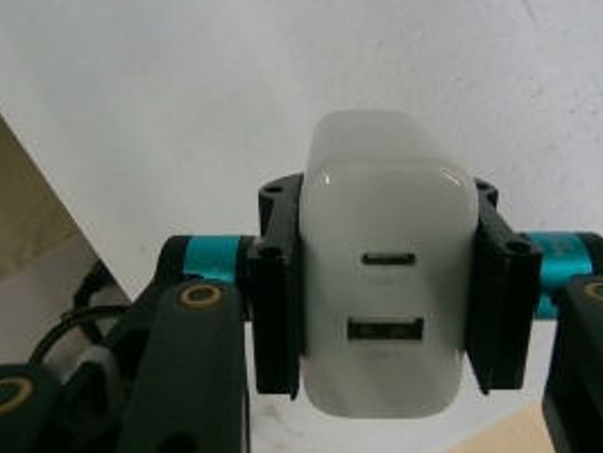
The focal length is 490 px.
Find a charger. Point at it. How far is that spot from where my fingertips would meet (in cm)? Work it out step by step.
Where the fingertips would meet: at (360, 213), depth ≈ 11.2 cm
Charger: at (391, 198), depth ≈ 8.1 cm
Ahead = object depth − fingertip depth = 8.1 − 11.2 = -3.1 cm
Right of the fingertips ≈ 0.3 cm
Down from the fingertips ≈ -0.4 cm
Distance = √(ahead² + right² + down²) = √((-3.1)² + 0.3² + (-0.4)²) = 3.1 cm
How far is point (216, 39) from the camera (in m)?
0.227
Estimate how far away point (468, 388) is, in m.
0.257
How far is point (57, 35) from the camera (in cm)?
22.4
